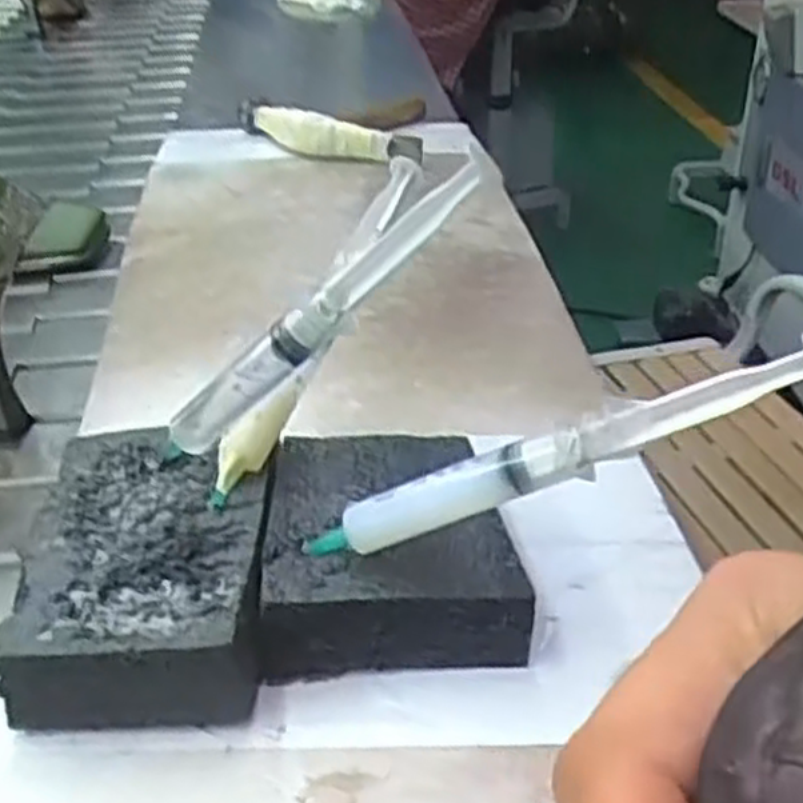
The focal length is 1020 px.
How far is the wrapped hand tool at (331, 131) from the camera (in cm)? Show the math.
Edge pixels: (241, 120), (422, 156)
Physical size across the line of sight ~ 14.0 cm
Size in pixels = sqrt((422 - 241)**2 + (156 - 120)**2) = 185 px
Distance = focal length * physical size / size in pixels = 1020 * 14.0 / 185 = 77.2 cm
